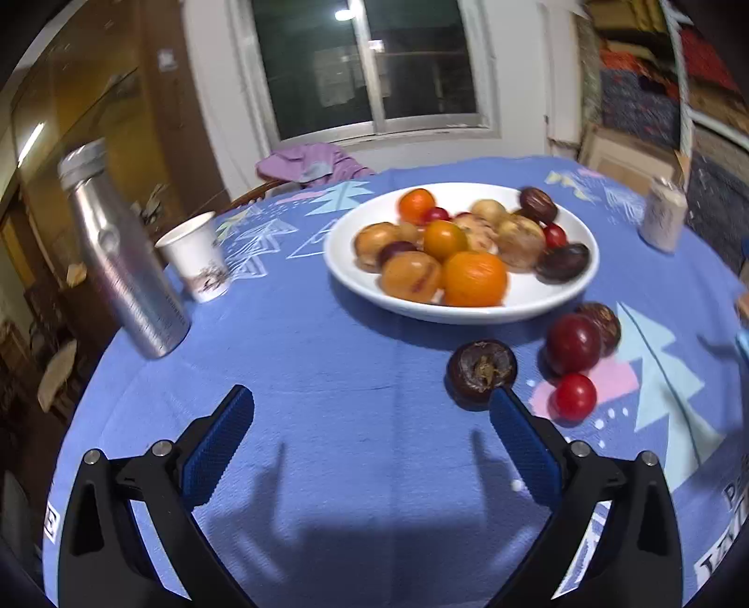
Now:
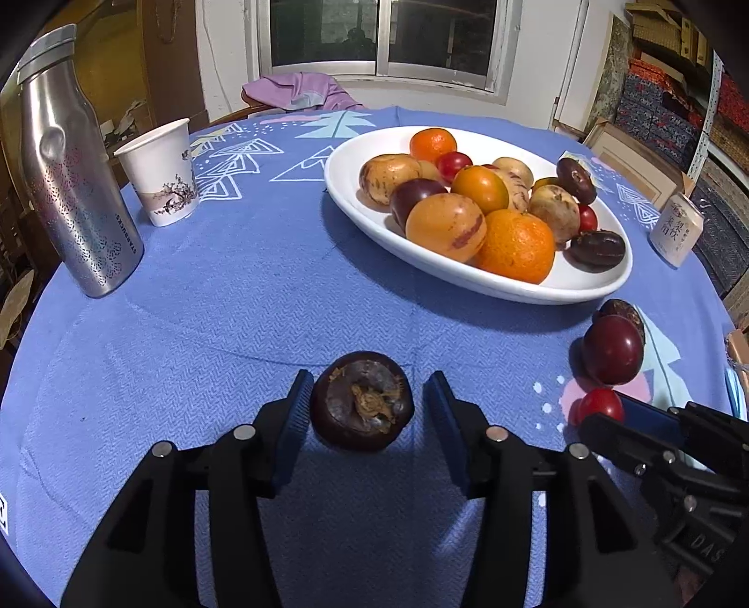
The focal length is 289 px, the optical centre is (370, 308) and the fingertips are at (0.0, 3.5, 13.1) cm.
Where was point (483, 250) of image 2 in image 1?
[444, 290]
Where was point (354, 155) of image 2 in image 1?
[349, 228]
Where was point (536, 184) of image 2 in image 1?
[503, 219]
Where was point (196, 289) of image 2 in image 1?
[236, 348]
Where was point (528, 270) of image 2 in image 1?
[480, 298]
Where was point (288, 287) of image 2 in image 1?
[304, 341]
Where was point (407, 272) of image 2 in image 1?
[393, 318]
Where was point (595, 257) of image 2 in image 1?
[560, 270]
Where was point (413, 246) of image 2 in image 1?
[388, 298]
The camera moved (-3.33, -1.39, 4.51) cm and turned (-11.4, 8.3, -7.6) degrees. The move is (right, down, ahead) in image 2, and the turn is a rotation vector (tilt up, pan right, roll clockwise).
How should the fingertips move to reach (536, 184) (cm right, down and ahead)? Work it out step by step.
Same point in image 1: (503, 219)
Lens distortion: too large to triangulate
Depth ~ 20.4 cm
Right of the camera ~ 14.5 cm
Down from the camera ~ -10.8 cm
From the fingertips = (right, down, depth) - fingertips = (14.5, -10.8, 20.4) - (0.0, 3.5, 13.1) = (14.5, -14.3, 7.3) cm
Would closing now pinch that exact spot? no
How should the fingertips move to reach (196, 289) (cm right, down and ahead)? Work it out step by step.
Same point in image 1: (236, 348)
Lens distortion: too large to triangulate
Depth ~ 15.9 cm
Right of the camera ~ -11.0 cm
Down from the camera ~ -1.2 cm
From the fingertips = (right, down, depth) - fingertips = (-11.0, -1.2, 15.9) - (0.0, 3.5, 13.1) = (-11.0, -4.7, 2.8) cm
Would closing now pinch that exact spot? no
